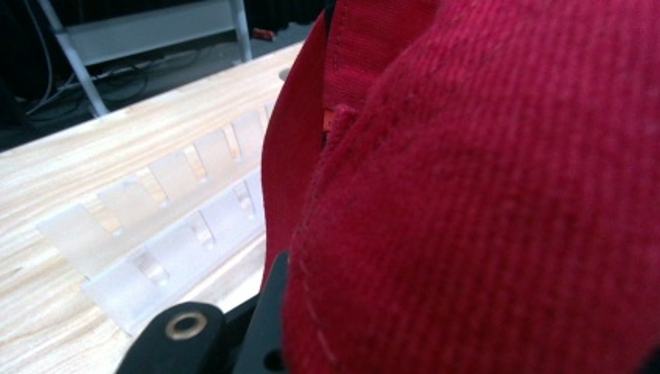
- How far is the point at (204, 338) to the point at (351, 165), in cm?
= 4.2
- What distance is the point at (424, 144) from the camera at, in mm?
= 57
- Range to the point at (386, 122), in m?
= 0.064
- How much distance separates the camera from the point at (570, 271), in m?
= 0.044
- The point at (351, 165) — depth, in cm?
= 6.8
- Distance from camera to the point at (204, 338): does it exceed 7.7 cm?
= No.
